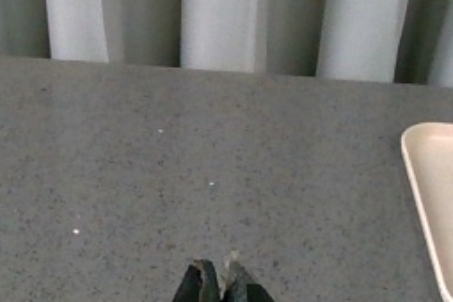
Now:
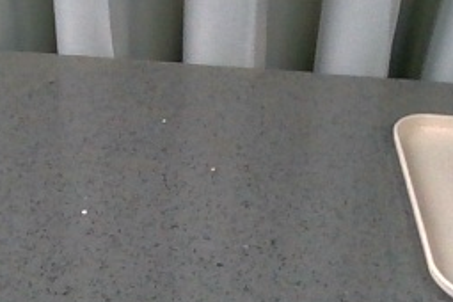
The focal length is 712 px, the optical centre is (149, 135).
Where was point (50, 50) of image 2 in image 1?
[43, 54]
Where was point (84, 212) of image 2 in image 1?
[76, 231]
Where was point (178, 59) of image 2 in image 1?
[176, 62]
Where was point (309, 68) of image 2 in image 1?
[312, 72]
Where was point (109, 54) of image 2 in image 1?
[103, 58]
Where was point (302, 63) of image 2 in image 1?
[305, 64]
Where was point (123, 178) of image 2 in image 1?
[117, 194]
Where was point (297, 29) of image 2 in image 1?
[299, 32]
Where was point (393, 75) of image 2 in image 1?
[400, 78]
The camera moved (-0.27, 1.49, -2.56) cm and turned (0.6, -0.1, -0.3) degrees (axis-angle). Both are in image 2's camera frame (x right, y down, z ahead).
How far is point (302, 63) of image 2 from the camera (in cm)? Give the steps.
Match in image 1: (305, 64)
Lens distortion: small
Without the rotation = (305, 64) rotated by (-0.6, 0.1, 0.3) degrees = (306, 72)
Disparity in y = 72 − 63 = 9 px, too small to triangulate
Estimated depth ≈ 72.0 cm
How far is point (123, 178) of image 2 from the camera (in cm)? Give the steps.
Match in image 1: (117, 194)
Lens distortion: small
Without the rotation = (117, 194) rotated by (-0.6, 0.1, 0.3) degrees = (118, 201)
Disparity in y = 201 − 178 = 23 px
Pixels from centre = 201 − 135 = 66 px
Depth = (focal length × move down − pixels from centre × move ahead) ÷ disparity = (712 × 1.49 − 66 × (-2.56)) ÷ 23 = (1060.88 − (-168.96)) ÷ 23 = 1229.84 ÷ 23 = 53.5 cm
